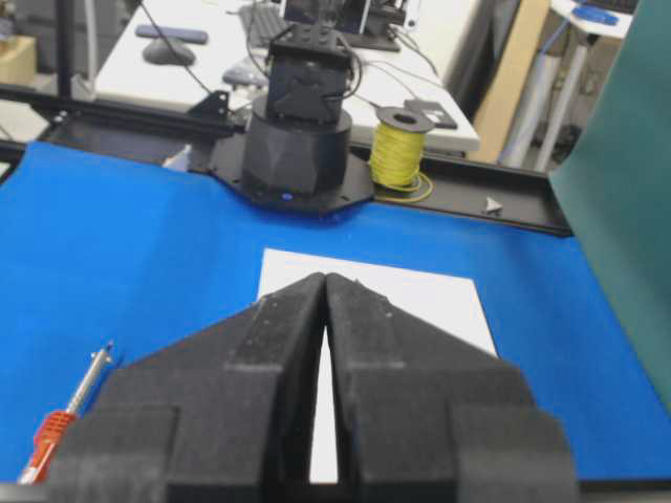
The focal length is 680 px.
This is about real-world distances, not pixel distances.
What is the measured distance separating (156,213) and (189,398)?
66.7cm

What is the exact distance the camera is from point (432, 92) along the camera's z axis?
1.272m

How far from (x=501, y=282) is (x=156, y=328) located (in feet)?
1.158

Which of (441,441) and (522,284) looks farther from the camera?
(522,284)

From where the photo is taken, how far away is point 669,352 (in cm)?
56.0

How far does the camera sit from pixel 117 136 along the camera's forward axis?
0.882 m

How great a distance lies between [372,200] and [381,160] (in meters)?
0.057

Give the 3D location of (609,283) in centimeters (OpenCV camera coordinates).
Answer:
(27.1, 2.2, 66.2)

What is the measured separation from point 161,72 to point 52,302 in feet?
2.162

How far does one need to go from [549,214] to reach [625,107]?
238 millimetres

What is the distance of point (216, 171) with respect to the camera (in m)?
0.788

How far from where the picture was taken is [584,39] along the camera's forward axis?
7.323ft

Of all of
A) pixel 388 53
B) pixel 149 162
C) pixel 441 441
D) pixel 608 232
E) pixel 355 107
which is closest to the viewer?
pixel 441 441

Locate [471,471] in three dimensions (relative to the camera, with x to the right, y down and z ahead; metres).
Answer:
(0.014, 0.021, 0.069)

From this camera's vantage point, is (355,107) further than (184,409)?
Yes

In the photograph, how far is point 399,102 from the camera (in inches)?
46.98

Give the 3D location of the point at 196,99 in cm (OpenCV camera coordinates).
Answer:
(-20.7, -24.9, 104.7)

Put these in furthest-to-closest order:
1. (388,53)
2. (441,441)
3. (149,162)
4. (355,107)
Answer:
(388,53) → (355,107) → (149,162) → (441,441)

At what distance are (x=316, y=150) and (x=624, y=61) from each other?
31.1 cm

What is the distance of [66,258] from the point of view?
0.626 meters

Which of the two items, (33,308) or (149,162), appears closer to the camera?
(33,308)

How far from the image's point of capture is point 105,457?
0.071m

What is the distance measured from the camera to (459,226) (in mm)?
800
